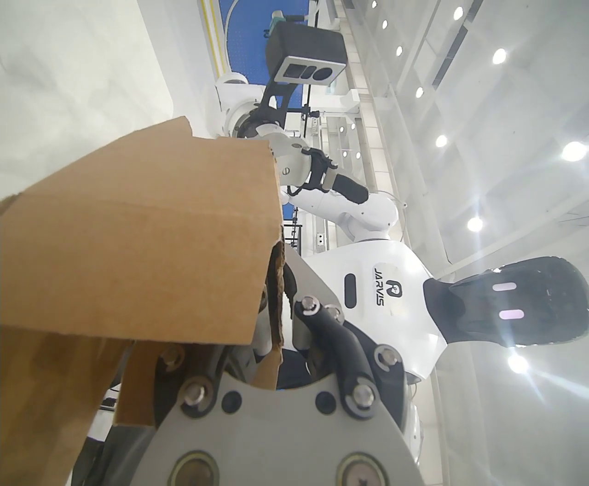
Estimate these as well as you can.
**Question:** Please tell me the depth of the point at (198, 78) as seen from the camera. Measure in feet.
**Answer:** 6.9 ft

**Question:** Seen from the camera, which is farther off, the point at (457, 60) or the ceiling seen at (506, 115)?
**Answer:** the point at (457, 60)

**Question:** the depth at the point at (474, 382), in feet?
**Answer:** 10.4 ft

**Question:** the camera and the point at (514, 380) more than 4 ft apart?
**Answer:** yes

